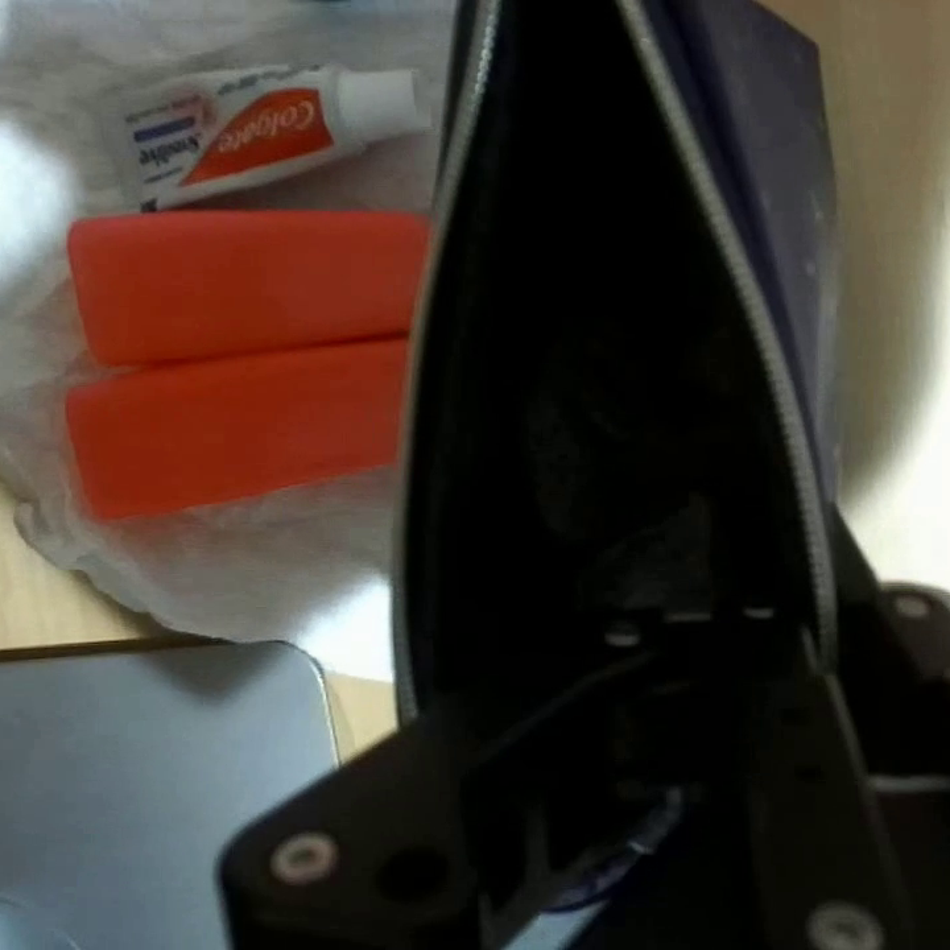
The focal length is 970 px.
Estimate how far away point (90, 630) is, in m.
0.321
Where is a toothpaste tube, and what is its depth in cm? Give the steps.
Location: (226, 129)
Opposite edges: (252, 69), (280, 178)
Size in pixels = sqrt((280 - 252)**2 + (178 - 69)**2) = 113 px
True size ~ 3.1 cm
Depth = focal length * true size / size in pixels = 970 * 3.1 / 113 = 26.6 cm
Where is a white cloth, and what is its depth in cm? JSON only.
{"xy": [261, 569], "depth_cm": 29.9}
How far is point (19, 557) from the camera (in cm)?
32.1
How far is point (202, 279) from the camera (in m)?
0.265
